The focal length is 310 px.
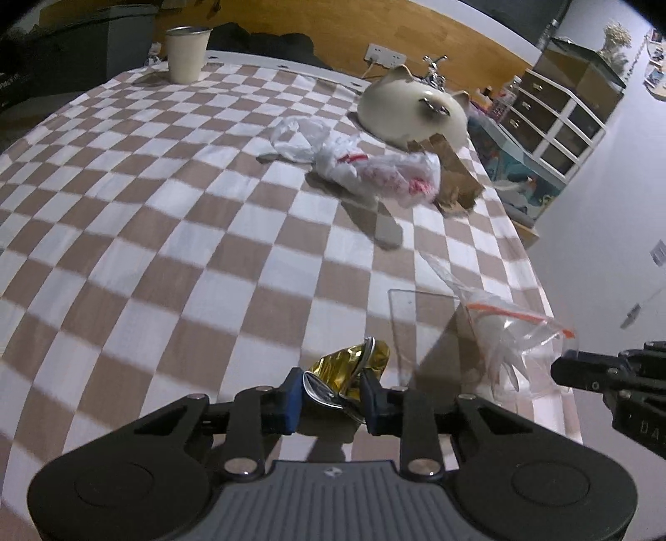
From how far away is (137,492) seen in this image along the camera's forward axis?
4.5cm

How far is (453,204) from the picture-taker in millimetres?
338

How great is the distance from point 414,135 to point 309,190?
0.734 feet

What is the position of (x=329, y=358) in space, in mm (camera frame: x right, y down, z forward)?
(-2, 28, 162)

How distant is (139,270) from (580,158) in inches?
48.91

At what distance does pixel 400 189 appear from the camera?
24.1 centimetres

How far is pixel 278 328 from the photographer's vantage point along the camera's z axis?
19.1cm

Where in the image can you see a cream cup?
(185,54)

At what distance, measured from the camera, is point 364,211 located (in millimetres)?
287

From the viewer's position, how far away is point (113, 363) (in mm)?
144

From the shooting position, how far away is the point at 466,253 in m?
0.30

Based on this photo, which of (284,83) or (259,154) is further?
(284,83)

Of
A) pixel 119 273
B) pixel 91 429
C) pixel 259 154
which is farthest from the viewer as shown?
pixel 259 154

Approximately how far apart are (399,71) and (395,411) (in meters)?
0.46

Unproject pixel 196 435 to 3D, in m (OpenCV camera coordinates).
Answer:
(-0.038, 0.037, 0.076)

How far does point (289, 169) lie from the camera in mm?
296

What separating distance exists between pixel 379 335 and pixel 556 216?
1104 mm

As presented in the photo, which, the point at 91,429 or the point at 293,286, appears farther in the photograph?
the point at 293,286

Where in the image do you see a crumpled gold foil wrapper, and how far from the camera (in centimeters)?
[347,368], 15.8 centimeters
